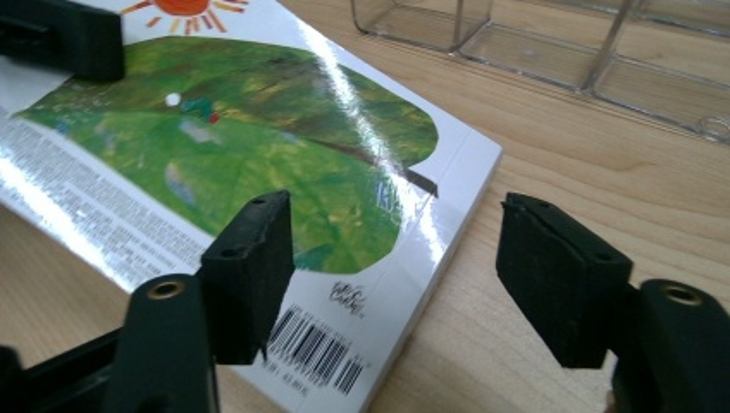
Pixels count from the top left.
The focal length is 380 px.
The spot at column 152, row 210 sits 0.12 meters from the camera.
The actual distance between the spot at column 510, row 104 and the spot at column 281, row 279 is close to 0.18 meters.
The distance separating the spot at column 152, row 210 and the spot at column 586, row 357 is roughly 0.12 meters.
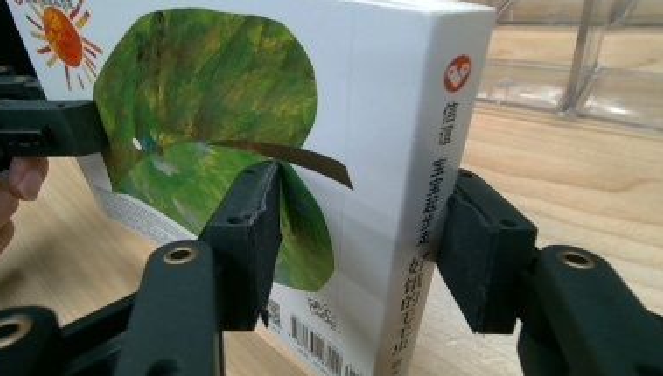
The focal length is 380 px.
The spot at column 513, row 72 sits 0.24 meters from the camera.
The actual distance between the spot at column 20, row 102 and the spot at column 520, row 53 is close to 0.29 meters.
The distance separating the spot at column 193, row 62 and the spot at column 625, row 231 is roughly 0.17 meters.
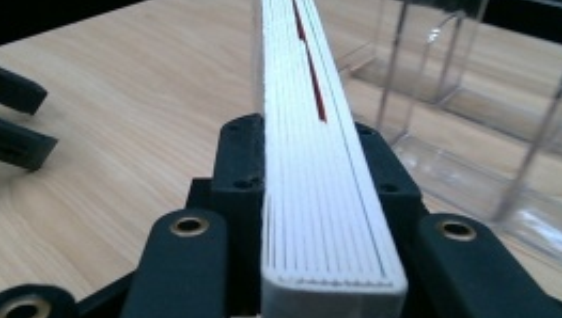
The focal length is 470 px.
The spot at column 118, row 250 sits 0.24 meters from the camera.
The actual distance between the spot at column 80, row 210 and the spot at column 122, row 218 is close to 0.03 meters.
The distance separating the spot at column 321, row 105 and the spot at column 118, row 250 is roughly 0.18 meters.
